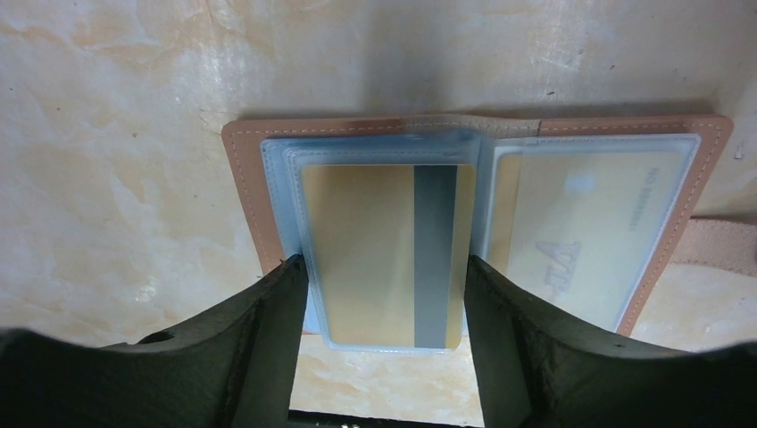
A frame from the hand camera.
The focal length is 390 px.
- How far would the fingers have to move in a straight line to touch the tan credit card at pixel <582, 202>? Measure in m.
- I'd put it at 0.075m.
